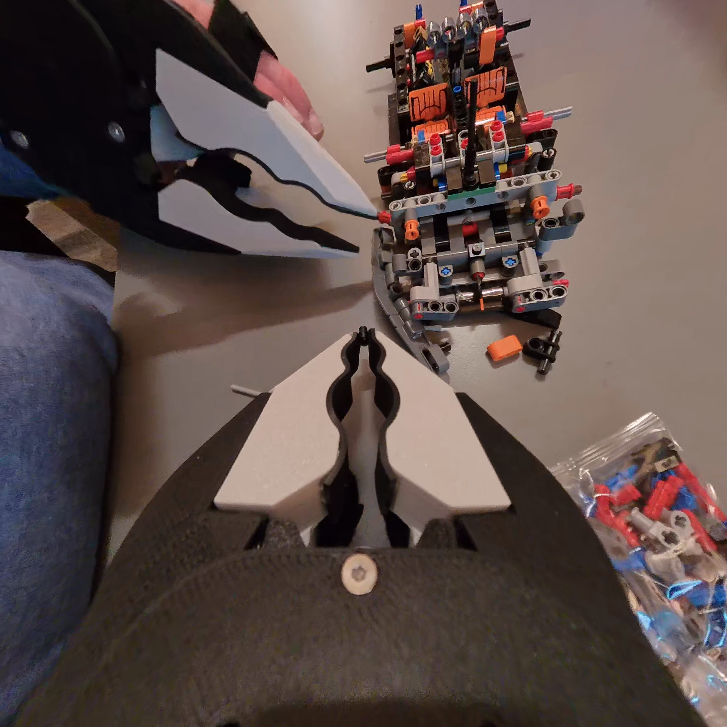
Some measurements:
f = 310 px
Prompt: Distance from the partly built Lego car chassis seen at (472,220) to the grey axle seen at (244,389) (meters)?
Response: approximately 0.164 meters

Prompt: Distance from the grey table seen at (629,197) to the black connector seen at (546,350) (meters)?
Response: approximately 0.111 meters

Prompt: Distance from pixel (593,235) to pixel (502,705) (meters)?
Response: approximately 0.208 meters

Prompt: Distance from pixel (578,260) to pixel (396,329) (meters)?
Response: approximately 0.107 meters

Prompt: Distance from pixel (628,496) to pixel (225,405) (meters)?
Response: approximately 0.201 meters

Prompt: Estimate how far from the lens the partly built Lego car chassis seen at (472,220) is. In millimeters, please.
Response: approximately 171 millimeters

